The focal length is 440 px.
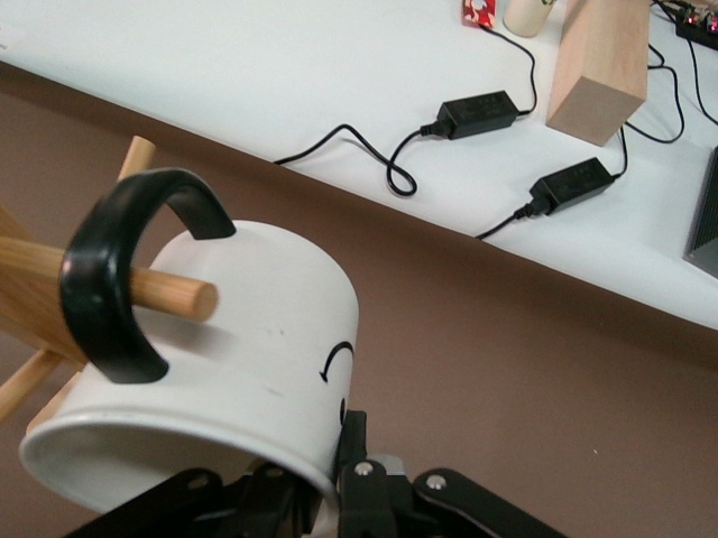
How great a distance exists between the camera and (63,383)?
382mm

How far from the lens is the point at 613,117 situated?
1.997 ft

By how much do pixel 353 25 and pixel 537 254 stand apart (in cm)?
44.8

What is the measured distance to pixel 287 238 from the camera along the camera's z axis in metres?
0.164

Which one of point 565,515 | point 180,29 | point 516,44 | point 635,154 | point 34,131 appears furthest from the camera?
point 516,44

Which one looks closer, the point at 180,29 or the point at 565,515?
the point at 565,515

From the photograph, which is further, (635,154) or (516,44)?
(516,44)

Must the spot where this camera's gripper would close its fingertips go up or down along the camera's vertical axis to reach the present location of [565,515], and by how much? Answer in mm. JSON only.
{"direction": "down", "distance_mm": 166}

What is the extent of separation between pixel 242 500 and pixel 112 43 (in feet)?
2.181

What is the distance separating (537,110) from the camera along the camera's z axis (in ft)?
2.162

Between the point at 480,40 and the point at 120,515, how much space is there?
2.586 ft

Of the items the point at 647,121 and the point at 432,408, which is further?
the point at 647,121

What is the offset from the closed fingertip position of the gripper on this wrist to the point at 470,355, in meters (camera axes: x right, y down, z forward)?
(0.125, 0.025, 0.296)

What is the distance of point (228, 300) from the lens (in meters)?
0.134

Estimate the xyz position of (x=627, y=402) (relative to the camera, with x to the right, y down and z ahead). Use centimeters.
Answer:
(28.8, 14.0, 46.7)

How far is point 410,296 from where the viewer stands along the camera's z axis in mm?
478

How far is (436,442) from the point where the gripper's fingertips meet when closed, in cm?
28.3

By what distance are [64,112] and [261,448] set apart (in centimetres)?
56.5

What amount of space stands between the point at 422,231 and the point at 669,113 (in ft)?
1.715

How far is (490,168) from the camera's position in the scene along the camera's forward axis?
592mm

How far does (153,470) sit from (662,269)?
63.0cm

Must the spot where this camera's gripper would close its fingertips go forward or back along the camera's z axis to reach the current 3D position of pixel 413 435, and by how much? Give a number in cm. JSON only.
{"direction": "forward", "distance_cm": 25.1}

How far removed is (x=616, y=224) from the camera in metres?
0.588

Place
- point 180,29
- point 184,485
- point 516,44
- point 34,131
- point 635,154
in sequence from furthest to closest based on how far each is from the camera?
point 516,44 > point 635,154 > point 180,29 > point 34,131 > point 184,485

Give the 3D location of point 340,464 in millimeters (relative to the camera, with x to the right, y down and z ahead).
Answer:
(-6, 55, 125)

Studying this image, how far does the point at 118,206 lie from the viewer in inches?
3.96

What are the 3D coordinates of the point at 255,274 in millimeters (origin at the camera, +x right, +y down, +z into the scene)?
(-36, 0, 145)
